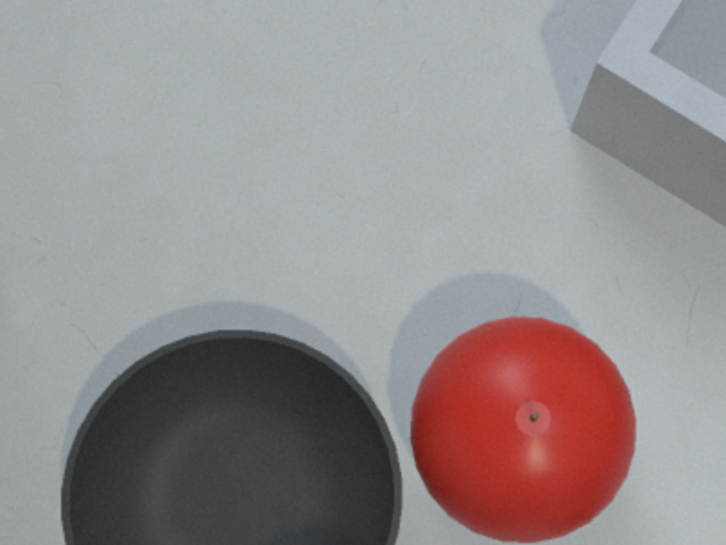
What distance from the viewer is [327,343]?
20.08 inches

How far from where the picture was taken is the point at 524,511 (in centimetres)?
43.0

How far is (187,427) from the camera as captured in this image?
499mm

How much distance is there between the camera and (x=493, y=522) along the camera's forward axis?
43.7cm

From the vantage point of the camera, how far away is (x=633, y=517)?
49.1cm

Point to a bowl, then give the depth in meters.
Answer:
(232, 499), 0.494 meters

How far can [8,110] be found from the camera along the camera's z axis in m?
0.535

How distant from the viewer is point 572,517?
435 mm

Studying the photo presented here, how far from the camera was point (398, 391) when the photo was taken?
19.87 inches
